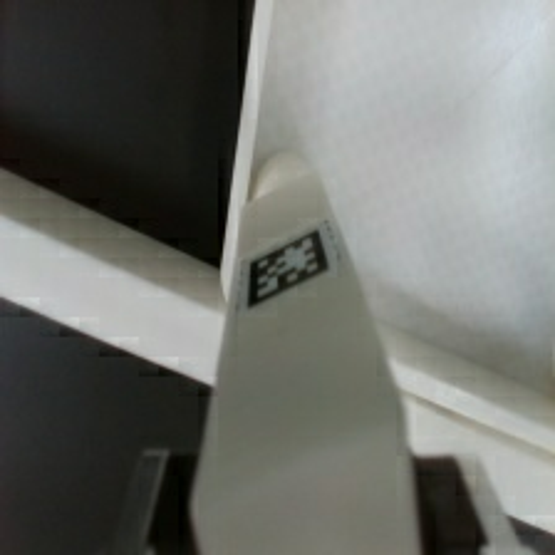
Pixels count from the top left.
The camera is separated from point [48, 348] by 201 millimeters.
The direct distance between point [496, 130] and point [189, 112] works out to 146 millimeters.
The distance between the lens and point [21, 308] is 196 millimeters.
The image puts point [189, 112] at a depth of 182 millimeters.
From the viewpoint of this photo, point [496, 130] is 188 millimeters away.
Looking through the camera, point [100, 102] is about 180 millimeters away.
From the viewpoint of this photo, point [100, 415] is 209 millimeters away.
